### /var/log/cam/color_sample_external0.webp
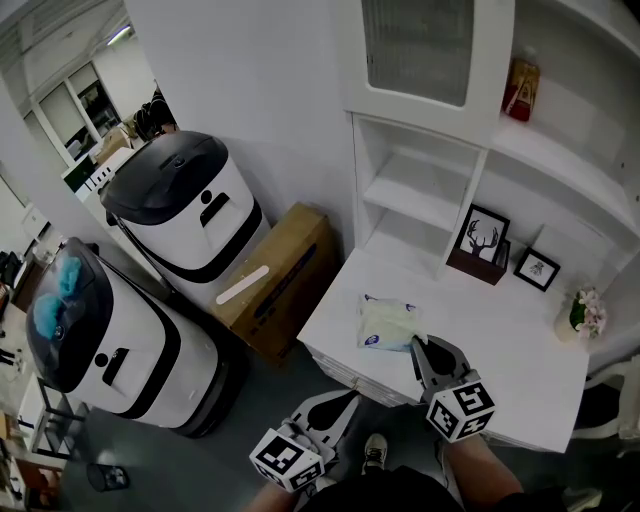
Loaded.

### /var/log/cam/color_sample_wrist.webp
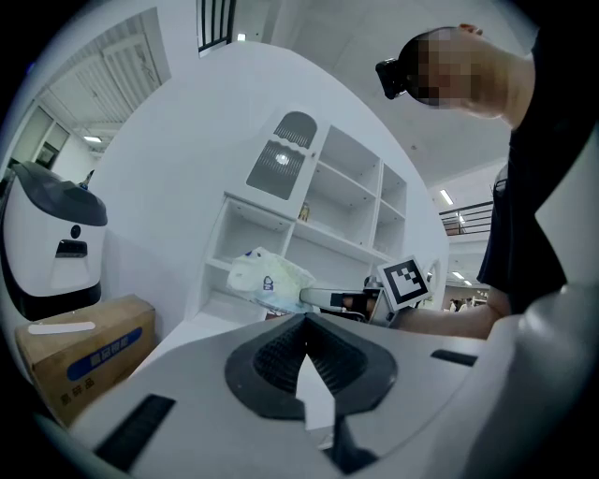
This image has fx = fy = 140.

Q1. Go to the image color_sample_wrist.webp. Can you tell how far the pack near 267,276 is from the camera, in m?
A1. 0.201 m.

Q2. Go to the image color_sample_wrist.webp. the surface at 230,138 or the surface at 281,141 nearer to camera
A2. The surface at 281,141.

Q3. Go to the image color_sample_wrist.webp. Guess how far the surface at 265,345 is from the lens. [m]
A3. 0.062 m.

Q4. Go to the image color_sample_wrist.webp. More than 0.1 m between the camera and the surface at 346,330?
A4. No.

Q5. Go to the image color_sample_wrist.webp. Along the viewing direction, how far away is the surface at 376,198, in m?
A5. 0.713 m.

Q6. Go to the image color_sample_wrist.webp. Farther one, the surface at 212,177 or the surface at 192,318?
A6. The surface at 212,177.

